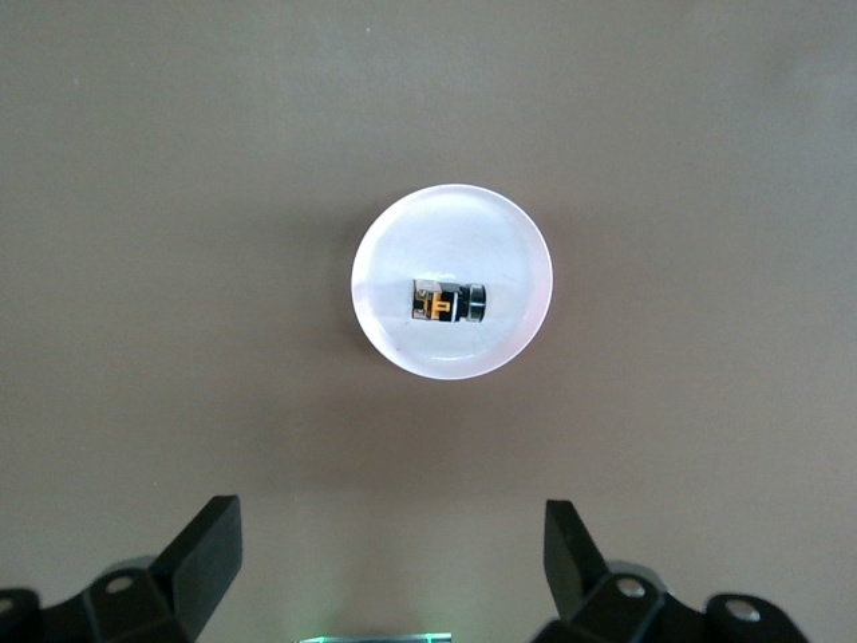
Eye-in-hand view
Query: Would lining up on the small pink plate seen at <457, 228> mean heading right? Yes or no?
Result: Yes
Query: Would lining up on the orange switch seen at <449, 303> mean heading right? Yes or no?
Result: Yes
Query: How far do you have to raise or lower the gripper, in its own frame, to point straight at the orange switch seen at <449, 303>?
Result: 0.043 meters up
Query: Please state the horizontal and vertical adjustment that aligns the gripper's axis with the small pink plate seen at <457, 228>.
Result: 0.037 meters right, 0.110 meters up
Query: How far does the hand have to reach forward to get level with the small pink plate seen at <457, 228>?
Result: 0.325 meters
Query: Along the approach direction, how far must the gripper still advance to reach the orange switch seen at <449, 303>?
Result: 0.305 meters
